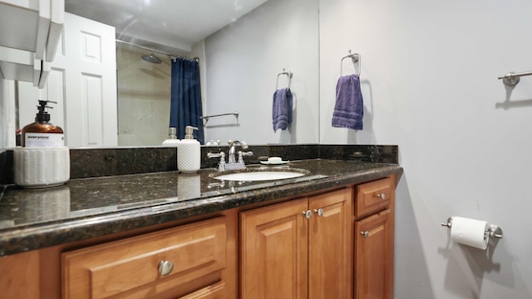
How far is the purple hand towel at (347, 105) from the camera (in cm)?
157.9
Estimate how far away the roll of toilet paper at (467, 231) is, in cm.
113.4
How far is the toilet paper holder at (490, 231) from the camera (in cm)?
112.4
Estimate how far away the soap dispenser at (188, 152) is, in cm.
108.8
